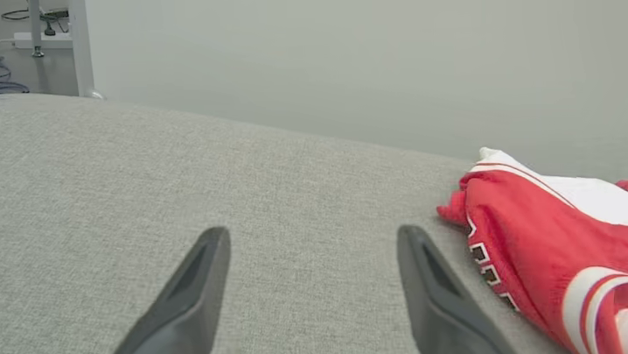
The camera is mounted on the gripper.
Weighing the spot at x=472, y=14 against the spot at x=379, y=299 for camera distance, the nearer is the spot at x=379, y=299.
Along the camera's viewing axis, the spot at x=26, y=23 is 176cm out.
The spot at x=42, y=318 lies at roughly 20cm from the camera.
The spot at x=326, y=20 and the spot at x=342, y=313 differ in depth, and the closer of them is the spot at x=342, y=313.
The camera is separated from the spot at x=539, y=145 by 70cm.
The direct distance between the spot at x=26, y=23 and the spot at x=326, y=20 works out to 171cm.
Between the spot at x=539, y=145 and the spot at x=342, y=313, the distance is 58cm.
